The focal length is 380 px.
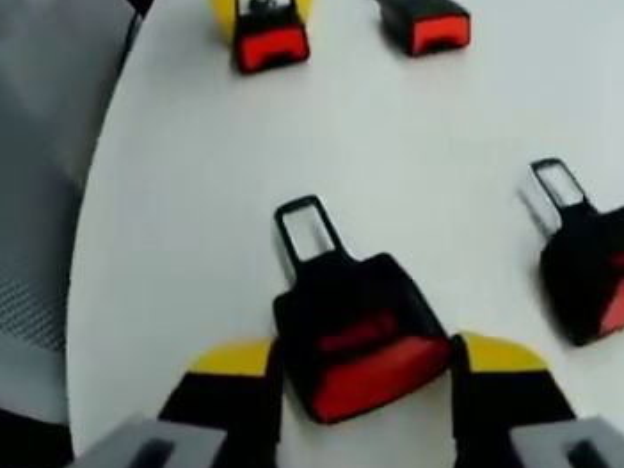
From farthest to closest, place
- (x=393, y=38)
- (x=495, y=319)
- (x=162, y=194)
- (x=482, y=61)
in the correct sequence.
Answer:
(x=393, y=38)
(x=482, y=61)
(x=162, y=194)
(x=495, y=319)

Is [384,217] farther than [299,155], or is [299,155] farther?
[299,155]

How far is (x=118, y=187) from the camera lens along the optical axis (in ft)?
0.655

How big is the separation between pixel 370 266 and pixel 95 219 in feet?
0.507

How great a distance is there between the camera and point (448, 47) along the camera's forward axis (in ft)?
0.727

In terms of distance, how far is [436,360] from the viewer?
11.1cm

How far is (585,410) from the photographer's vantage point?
3.93 inches

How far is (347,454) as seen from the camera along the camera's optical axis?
0.112 meters

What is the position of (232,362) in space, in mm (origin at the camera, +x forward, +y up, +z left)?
(99, -36, 22)

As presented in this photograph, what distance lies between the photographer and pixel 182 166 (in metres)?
0.200

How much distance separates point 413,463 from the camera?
0.347 ft

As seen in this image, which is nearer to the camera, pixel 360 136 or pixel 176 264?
pixel 176 264

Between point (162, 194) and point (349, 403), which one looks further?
point (162, 194)

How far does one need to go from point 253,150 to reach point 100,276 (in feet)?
0.346

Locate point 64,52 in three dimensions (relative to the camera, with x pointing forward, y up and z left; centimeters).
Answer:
(24.9, 14.5, 22.3)

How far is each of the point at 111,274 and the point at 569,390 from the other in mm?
202

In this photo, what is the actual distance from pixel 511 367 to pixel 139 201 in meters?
0.186

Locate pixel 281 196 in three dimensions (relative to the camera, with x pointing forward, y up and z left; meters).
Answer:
(0.177, 0.017, 0.014)

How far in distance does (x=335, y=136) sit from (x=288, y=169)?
32 mm

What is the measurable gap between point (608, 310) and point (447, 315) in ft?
0.198

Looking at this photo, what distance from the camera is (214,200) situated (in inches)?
7.18

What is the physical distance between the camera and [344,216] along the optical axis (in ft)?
0.544

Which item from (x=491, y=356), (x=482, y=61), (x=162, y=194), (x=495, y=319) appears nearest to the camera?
(x=491, y=356)
